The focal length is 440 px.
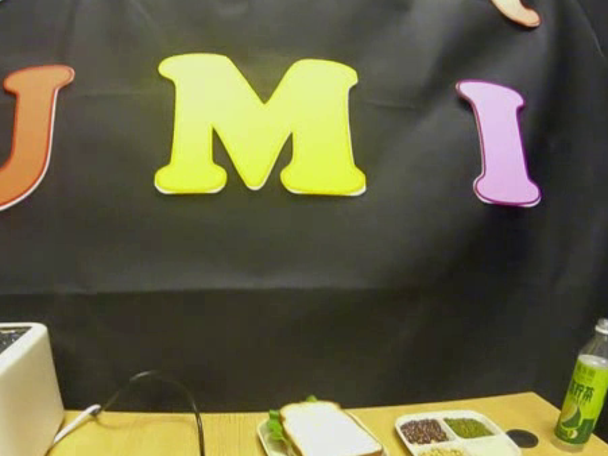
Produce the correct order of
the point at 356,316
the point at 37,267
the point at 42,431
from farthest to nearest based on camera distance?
1. the point at 356,316
2. the point at 37,267
3. the point at 42,431

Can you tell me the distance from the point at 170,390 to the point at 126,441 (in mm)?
159

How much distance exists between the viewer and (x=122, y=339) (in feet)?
1.99

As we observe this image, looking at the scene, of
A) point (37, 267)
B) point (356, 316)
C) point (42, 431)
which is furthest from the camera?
point (356, 316)

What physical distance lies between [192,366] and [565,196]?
33.04 inches

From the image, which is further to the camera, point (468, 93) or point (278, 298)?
point (468, 93)

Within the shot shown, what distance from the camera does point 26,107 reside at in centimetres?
59.2

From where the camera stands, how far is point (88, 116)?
628mm

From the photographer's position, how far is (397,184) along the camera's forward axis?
73.2 cm

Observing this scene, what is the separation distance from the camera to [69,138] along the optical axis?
61.6 cm

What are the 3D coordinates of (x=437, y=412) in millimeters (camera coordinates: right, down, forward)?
(205, 290, 554)

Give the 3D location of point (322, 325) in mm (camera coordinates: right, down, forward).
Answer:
(32, 179, 686)

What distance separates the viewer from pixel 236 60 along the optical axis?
70.3 cm

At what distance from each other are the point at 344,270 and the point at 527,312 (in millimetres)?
405

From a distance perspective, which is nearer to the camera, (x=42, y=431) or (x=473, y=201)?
(x=42, y=431)

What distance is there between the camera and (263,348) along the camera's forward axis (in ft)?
2.17

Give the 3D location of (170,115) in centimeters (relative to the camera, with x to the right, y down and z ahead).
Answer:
(-20.6, -21.8, 66.4)

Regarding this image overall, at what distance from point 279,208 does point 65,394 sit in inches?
19.41

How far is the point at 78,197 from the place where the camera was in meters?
0.61

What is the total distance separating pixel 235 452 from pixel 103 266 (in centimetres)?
37.4

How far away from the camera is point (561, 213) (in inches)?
31.60

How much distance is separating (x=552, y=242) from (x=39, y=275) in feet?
3.11

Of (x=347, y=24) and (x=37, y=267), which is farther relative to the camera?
(x=347, y=24)
